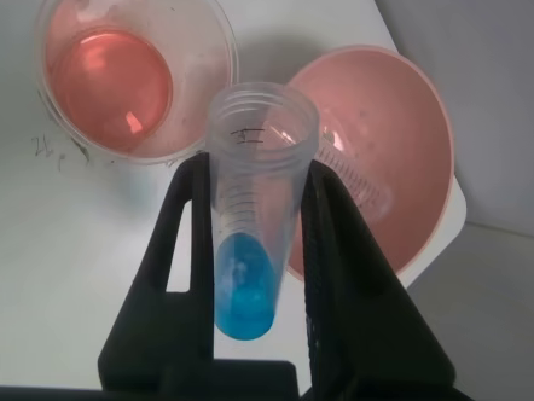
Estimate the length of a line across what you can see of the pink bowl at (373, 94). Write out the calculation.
Physical size: about 7.0 cm
Edge pixels: (356, 166), (446, 116)
Size in pixels = sqrt((446 - 356)^2 + (166 - 116)^2) = 103 px
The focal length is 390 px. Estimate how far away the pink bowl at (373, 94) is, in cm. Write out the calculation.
Distance from the camera = focal length * physical size / size in pixels = 390 * 7.0 / 103 = 26.5 cm
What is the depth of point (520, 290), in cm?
39.4
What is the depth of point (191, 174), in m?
0.118
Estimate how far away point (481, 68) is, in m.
0.277
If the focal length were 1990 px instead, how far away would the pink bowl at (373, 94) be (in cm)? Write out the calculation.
Distance from the camera = focal length * physical size / size in pixels = 1990 * 7.0 / 103 = 135.2 cm
